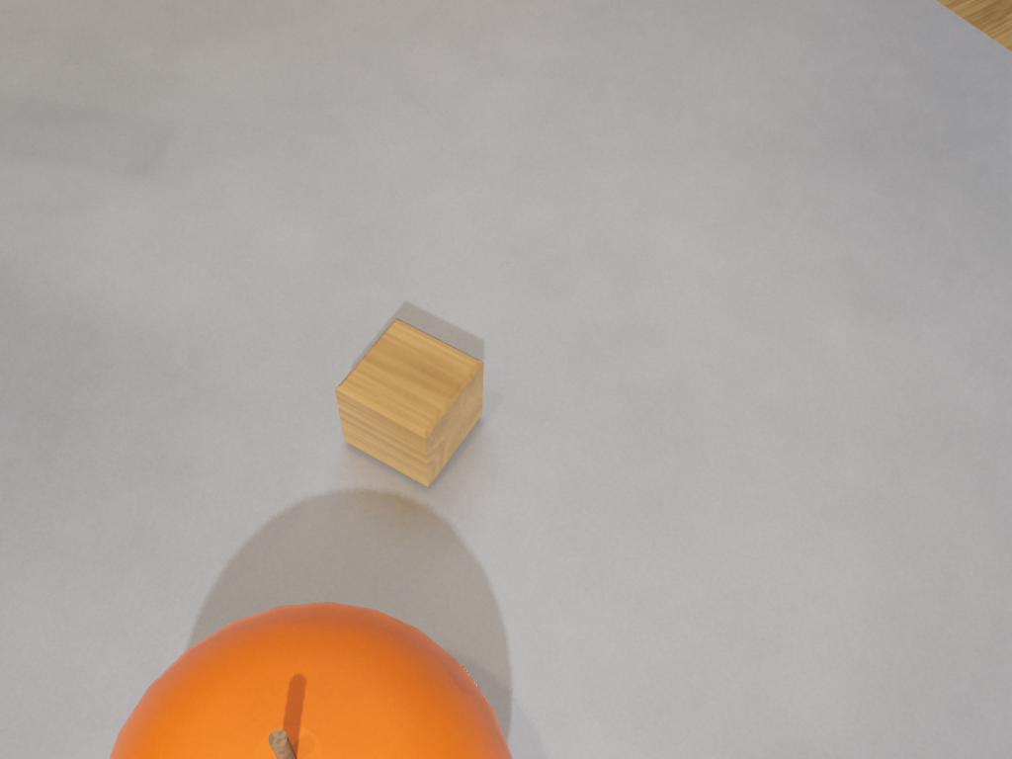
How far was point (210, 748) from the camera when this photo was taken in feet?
0.498

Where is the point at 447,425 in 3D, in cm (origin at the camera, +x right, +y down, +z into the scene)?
(-1.3, 1.0, 23.7)

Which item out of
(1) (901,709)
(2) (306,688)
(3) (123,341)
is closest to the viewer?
(2) (306,688)

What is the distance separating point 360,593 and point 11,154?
172 mm

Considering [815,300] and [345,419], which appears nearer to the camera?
[345,419]

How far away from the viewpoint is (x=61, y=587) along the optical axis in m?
0.229

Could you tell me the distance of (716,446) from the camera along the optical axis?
0.256 m

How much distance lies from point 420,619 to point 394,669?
0.065 metres

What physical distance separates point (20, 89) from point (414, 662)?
241 millimetres

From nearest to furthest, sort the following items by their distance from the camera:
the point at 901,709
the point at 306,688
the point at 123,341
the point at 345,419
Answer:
1. the point at 306,688
2. the point at 901,709
3. the point at 345,419
4. the point at 123,341

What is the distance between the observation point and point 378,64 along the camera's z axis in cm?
33.2

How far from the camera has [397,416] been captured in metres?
0.229

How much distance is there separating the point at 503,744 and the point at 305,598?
0.072 m

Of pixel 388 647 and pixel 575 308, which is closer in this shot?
pixel 388 647

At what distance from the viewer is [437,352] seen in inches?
9.43

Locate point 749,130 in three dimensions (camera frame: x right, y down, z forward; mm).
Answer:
(74, -75, 321)

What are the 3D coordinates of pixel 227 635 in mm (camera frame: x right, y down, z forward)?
(-45, 41, 170)

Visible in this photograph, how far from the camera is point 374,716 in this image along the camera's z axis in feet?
0.510

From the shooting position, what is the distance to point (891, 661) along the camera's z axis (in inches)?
8.92

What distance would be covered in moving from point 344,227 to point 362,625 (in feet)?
0.483

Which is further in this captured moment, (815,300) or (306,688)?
(815,300)

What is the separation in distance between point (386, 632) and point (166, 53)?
231 millimetres

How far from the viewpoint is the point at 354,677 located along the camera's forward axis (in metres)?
0.159
